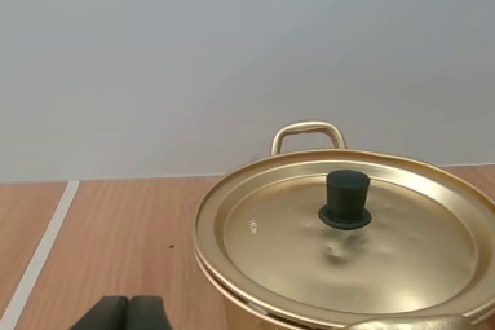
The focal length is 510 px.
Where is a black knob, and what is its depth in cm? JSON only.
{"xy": [344, 212], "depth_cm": 26.6}
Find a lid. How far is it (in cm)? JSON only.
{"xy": [332, 238], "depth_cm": 25.8}
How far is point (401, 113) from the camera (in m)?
0.451
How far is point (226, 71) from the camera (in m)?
0.439
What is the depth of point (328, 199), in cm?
27.2
